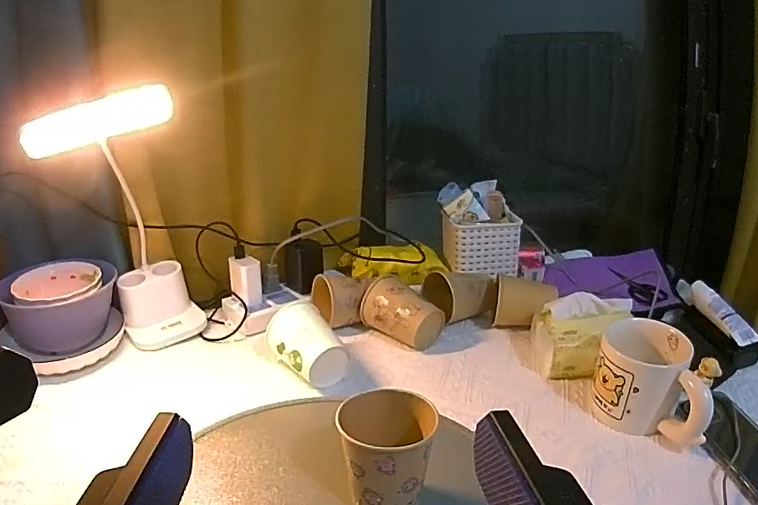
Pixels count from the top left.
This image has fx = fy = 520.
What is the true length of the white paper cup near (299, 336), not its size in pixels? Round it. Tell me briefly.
Around 4 inches long.

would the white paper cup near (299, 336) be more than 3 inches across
no

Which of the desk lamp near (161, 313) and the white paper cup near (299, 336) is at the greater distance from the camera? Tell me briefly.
It would be the desk lamp.

